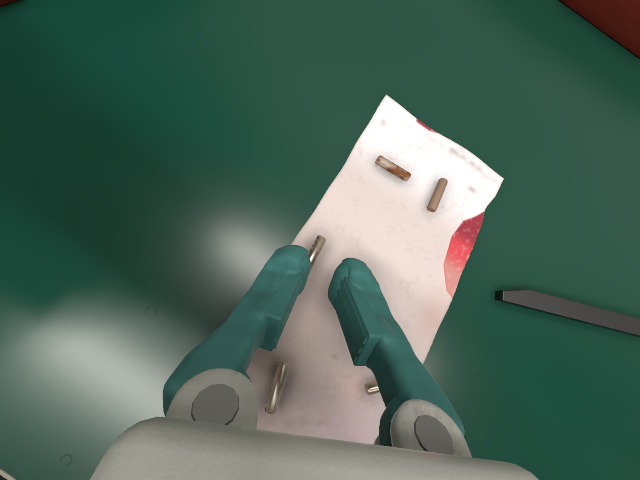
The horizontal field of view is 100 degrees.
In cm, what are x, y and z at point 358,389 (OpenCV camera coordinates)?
(2.1, 8.0, 14.5)

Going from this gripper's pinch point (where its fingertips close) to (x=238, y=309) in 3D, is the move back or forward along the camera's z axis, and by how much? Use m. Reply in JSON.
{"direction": "back", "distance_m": 0.040}

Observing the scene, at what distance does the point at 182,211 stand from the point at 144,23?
12.4cm

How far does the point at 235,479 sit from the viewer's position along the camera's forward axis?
36 millimetres

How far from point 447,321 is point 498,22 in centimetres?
24.6

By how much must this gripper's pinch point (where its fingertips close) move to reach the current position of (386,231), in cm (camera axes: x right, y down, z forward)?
(4.1, -2.0, 4.4)

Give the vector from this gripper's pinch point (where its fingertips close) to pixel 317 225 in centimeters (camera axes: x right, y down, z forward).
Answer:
(-0.1, -2.3, 3.7)

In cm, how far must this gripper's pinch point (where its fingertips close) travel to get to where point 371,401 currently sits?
8.0

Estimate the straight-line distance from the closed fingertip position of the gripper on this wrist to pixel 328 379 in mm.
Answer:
63

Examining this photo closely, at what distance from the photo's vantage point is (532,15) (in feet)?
0.759

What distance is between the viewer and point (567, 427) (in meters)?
0.161

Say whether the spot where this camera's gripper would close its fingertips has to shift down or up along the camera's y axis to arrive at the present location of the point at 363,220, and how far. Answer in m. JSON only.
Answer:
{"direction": "up", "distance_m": 0.026}

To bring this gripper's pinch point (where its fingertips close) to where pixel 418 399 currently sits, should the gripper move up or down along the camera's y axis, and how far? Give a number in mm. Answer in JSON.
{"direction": "down", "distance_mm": 27}

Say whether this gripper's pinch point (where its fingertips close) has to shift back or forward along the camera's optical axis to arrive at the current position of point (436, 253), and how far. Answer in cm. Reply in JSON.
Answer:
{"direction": "forward", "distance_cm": 4.7}

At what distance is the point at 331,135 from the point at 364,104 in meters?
0.035

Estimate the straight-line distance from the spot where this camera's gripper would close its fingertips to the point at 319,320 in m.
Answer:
0.040

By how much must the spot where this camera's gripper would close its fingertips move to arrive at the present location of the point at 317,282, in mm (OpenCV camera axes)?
(-1, 10, 30)

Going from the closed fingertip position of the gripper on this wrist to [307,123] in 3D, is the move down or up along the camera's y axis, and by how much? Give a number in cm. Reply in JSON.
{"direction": "up", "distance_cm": 8.9}

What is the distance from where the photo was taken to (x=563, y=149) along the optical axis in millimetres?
206

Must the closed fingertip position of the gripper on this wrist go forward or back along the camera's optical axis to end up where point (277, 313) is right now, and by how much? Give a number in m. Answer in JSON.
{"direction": "back", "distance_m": 0.038}
